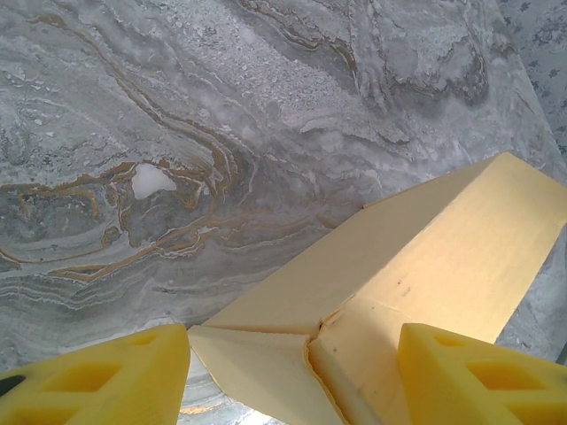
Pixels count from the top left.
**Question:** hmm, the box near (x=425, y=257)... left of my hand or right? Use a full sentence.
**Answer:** Aligning the TCP with the box near (x=425, y=257) requires a shift to the right.

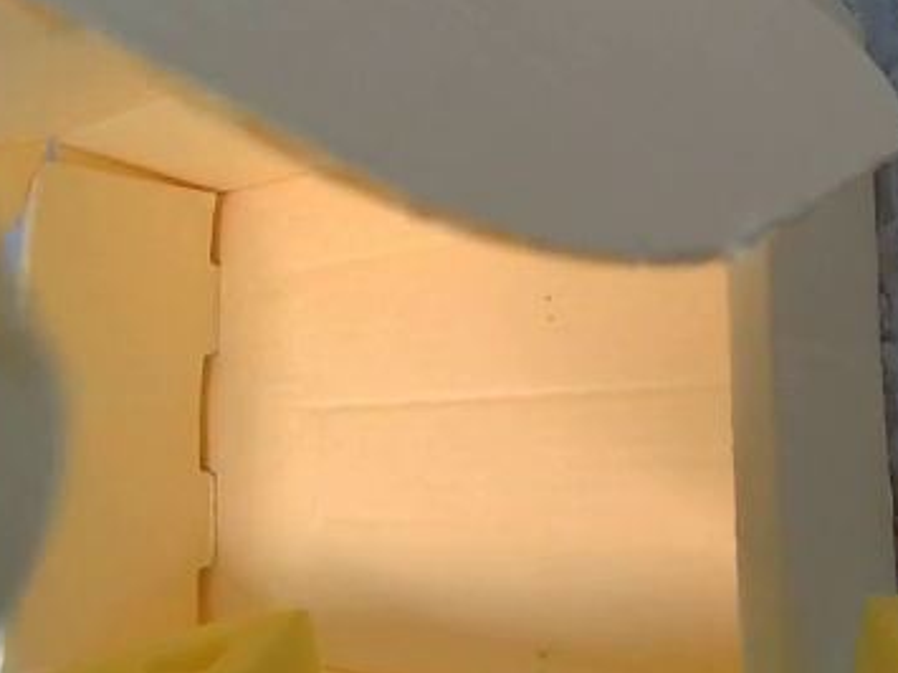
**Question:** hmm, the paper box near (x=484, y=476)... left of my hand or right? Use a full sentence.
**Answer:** Aligning the TCP with the paper box near (x=484, y=476) requires a shift to the left.

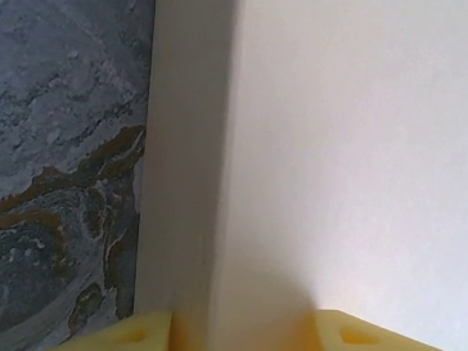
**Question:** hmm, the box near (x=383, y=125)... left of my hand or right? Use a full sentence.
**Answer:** Aligning the TCP with the box near (x=383, y=125) requires a shift to the right.

